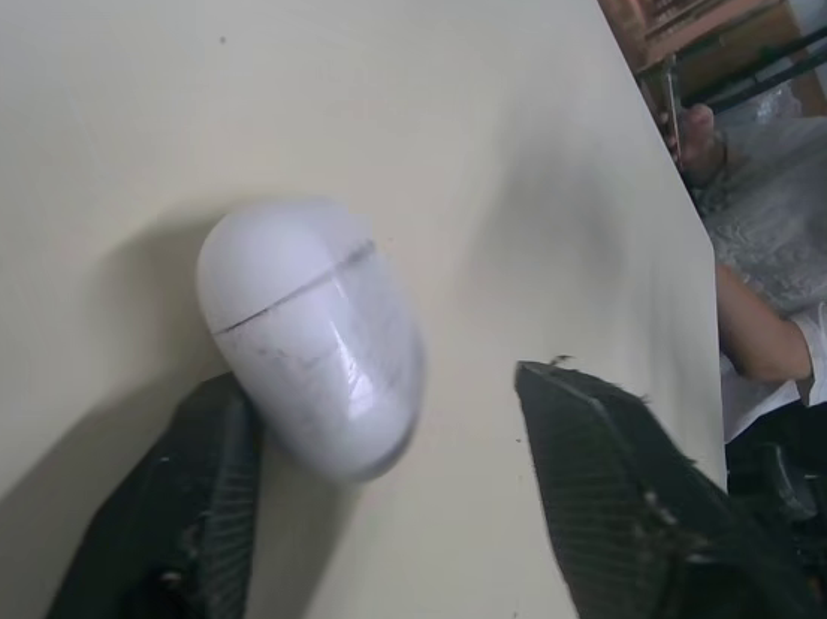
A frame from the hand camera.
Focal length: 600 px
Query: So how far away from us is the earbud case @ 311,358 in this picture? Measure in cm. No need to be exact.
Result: 8
